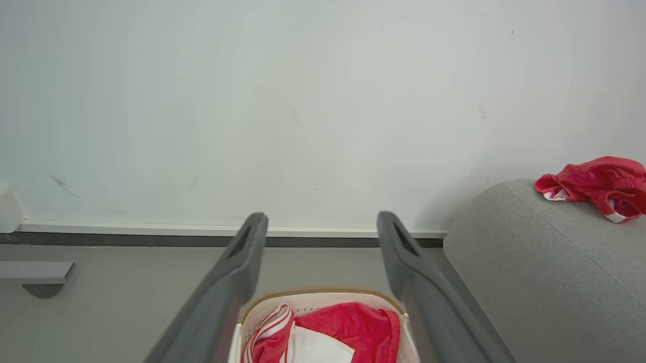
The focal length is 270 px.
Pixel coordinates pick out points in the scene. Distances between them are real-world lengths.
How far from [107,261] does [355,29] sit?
733 millimetres

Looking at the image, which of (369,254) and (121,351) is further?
(369,254)

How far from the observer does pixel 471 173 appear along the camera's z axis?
74.7cm

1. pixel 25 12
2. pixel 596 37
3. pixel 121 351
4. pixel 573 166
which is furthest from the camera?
pixel 596 37

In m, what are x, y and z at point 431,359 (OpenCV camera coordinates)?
(0.025, 0.041, 0.059)

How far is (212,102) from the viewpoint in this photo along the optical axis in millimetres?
523

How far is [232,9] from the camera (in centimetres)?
45.3

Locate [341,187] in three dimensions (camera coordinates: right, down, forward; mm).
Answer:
(46, 16, 691)

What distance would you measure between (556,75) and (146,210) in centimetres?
99.7

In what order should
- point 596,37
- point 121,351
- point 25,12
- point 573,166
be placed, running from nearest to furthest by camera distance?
point 25,12
point 121,351
point 573,166
point 596,37

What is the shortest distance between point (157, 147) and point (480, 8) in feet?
2.248

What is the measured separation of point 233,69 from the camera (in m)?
0.501

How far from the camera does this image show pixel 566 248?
456mm

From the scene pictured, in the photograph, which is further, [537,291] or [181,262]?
[181,262]

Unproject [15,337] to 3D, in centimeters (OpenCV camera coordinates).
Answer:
(-56.1, 28.3, 42.8)

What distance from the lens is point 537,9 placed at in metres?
0.546

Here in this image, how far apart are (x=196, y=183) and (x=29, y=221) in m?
0.385

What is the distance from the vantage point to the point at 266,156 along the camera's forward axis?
1.984 feet

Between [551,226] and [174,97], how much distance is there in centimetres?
73.4

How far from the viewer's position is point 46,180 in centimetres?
53.2

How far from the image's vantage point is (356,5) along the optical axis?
487mm

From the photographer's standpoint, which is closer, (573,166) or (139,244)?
(573,166)

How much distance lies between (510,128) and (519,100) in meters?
0.068
